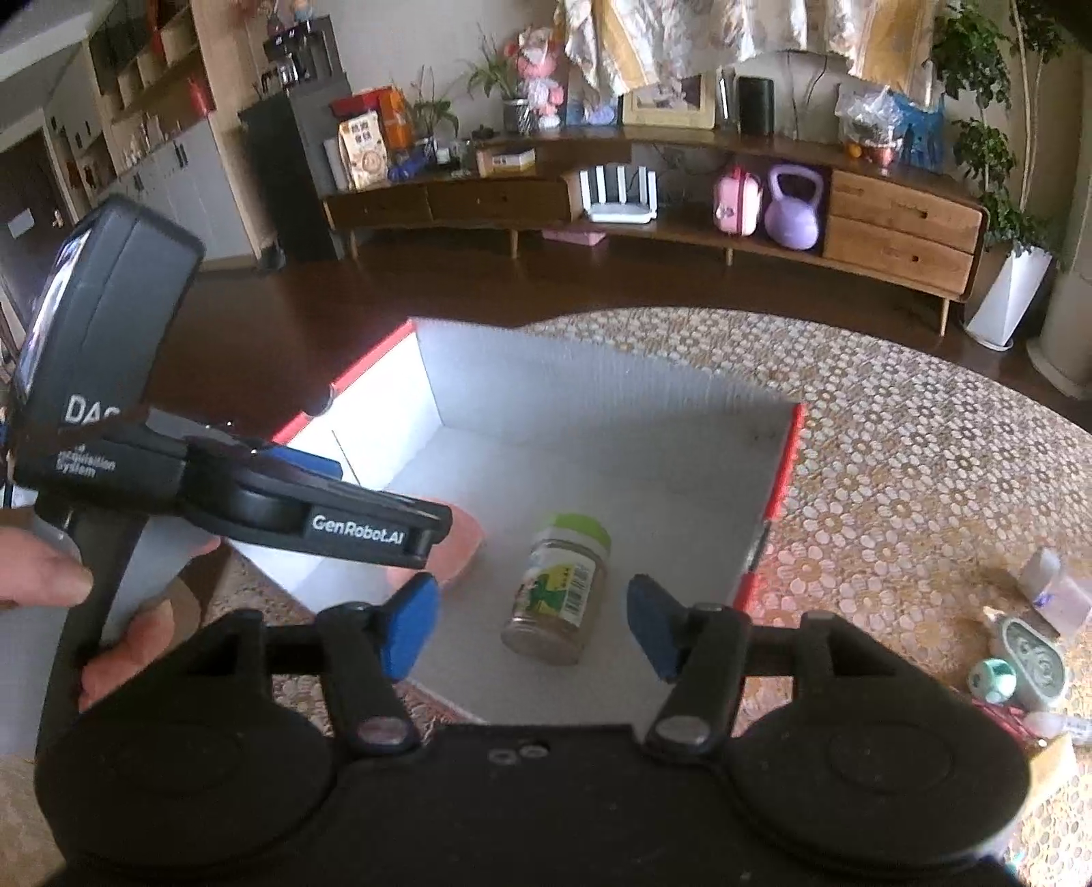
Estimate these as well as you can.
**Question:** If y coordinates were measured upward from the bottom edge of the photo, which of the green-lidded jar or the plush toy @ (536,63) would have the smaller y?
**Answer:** the green-lidded jar

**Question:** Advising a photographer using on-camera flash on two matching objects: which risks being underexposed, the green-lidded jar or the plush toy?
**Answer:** the plush toy

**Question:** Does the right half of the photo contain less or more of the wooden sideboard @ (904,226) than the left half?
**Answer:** more

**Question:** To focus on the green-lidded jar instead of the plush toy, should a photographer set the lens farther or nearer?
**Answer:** nearer

